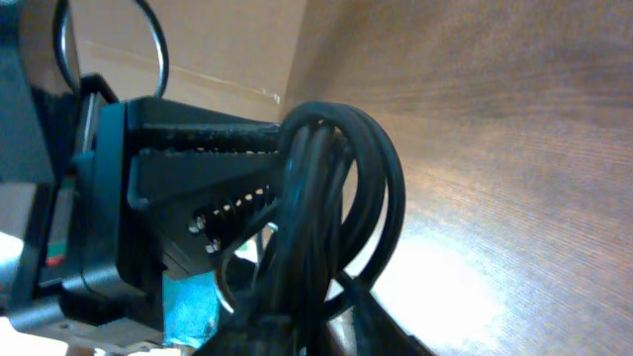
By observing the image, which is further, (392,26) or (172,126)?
(392,26)

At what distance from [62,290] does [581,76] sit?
0.950 ft

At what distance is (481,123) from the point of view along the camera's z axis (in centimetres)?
27.5

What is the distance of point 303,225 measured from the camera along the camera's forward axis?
89mm

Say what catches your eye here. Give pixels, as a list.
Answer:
- cords [336,198]

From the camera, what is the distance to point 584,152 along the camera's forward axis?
20.1cm

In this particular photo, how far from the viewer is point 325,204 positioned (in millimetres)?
94

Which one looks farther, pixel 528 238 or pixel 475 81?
pixel 475 81

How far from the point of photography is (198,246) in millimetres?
126

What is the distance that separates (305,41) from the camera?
2.562 ft

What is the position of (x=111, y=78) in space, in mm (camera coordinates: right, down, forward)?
(-430, -209, 677)

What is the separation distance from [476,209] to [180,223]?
0.237 m

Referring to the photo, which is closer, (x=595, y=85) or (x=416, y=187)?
(x=595, y=85)

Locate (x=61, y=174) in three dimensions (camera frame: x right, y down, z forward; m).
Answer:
(-0.080, -0.001, 0.101)

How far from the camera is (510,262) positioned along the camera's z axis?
23.0 cm

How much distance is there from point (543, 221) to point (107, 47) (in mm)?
799

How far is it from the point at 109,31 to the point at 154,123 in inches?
28.25

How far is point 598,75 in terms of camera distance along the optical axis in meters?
0.201
